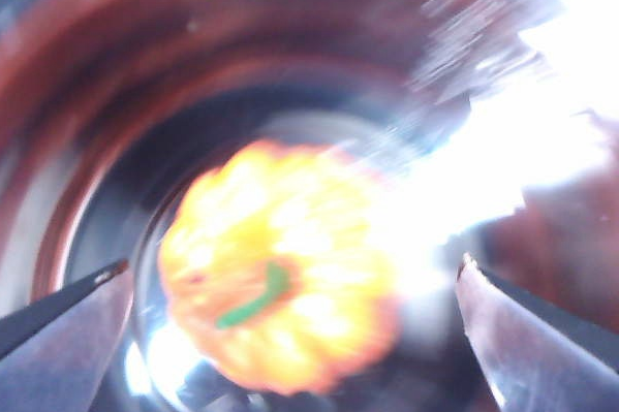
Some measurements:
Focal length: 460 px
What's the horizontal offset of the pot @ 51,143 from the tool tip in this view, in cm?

Around 9.2 centimetres left.

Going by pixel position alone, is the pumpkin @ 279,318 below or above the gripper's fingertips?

The pumpkin @ 279,318 appears below the gripper's fingertips in the image.

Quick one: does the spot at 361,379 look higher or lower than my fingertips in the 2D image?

In the 2D image, the spot at 361,379 appears lower than the fingertips.

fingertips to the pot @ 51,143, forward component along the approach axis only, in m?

About 0.054 metres.

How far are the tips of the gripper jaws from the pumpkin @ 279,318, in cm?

Looks like 1.4 centimetres.

